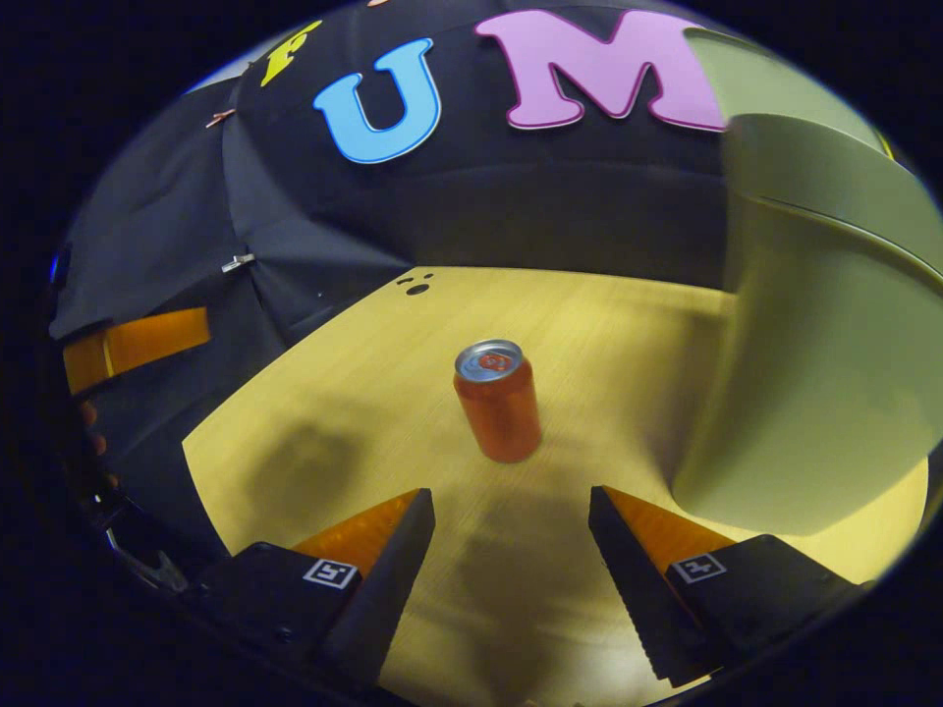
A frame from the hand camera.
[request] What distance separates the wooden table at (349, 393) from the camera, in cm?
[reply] 40.8
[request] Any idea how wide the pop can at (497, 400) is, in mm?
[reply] 57
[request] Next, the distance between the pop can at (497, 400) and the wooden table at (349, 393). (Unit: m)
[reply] 0.285
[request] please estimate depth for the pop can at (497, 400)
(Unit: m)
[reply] 0.225
